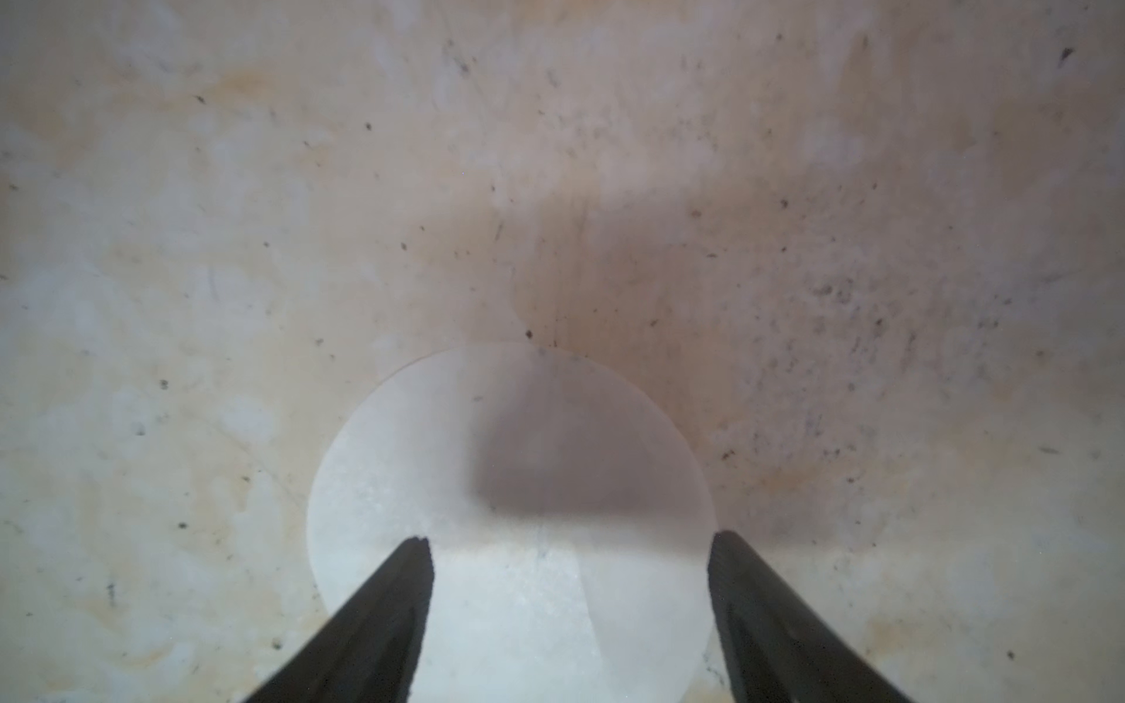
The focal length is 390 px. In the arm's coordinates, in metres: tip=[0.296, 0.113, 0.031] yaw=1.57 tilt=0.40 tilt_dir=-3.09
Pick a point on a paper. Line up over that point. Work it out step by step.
Paper: at (511, 486)
Going straight down, the gripper lands at: (570, 520)
Error right in the picture ≈ -0.018 m
Error up in the picture ≈ 0.010 m
Picture right, in the arm's axes = (cos(yaw), sin(yaw)) = (cos(1.57), sin(1.57)) = (0.001, 1.000)
Picture up, in the arm's axes = (-sin(yaw), cos(yaw)) = (-1.000, 0.001)
Move = error right * picture right + error up * picture up = -0.018 * (0.001, 1.000) + 0.010 * (-1.000, 0.001) = (-0.010, -0.018) m
Target = tip + move = (0.296, 0.113) + (-0.010, -0.018) = (0.286, 0.095) m
Length of the move = sqrt((-0.010)^2 + (-0.018)^2) = 0.021 m
Lined up to begin with (within 0.02 m)? 0.021 >= 0.02, so no
